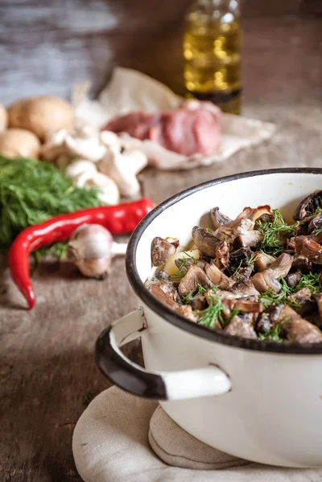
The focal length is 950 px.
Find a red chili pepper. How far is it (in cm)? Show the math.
Pixel: (63, 233)
Endpoints: (9, 265), (146, 198)
Apparent size = sqrt((146 - 9)**2 + (265 - 198)**2) = 153 px
True size ~ 15.8 cm
Distance = focal length * true size / apparent size = 950 * 15.8 / 153 = 98.1 cm
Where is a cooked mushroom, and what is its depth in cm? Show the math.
Pixel: (273, 274)
Endpoints: (258, 289), (292, 256)
Apparent size = sqrt((292 - 258)**2 + (289 - 256)**2) = 47 px
True size ~ 3.4 cm
Distance = focal length * true size / apparent size = 950 * 3.4 / 47 = 68.7 cm
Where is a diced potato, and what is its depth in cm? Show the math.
Pixel: (177, 255)
Endpoints: (163, 269), (197, 250)
Apparent size = sqrt((197 - 163)**2 + (269 - 250)**2) = 39 px
True size ~ 2.9 cm
Distance = focal length * true size / apparent size = 950 * 2.9 / 39 = 70.6 cm
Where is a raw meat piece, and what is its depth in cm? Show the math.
Pixel: (175, 128)
Endpoints: (107, 124), (220, 129)
Apparent size = sqrt((220 - 107)**2 + (129 - 124)**2) = 113 px
True size ~ 14.1 cm
Distance = focal length * true size / apparent size = 950 * 14.1 / 113 = 118.5 cm
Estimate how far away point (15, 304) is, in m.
0.90
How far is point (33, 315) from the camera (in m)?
0.88
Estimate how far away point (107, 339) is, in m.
0.62
